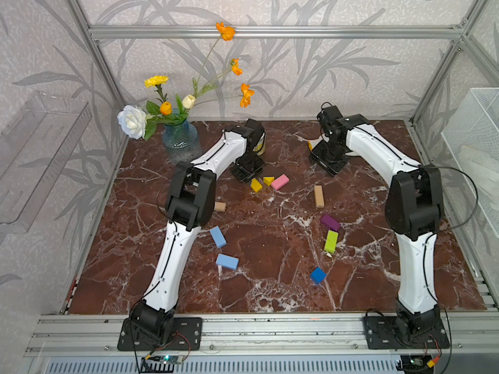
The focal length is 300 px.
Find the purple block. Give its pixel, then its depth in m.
(332, 222), 0.948 m
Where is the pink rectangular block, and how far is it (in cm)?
(279, 182), 103.4 cm
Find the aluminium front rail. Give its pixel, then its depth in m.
(472, 334), 0.766 m
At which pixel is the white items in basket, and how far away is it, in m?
(484, 171), 0.788 m
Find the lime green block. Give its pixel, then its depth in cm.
(330, 245), 89.4 cm
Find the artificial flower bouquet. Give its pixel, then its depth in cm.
(134, 122), 76.0 cm
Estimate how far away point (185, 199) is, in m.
0.652
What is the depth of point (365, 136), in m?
0.683
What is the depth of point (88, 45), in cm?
97.4
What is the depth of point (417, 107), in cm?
122.2
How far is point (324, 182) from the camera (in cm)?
104.8
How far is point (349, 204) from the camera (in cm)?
99.0
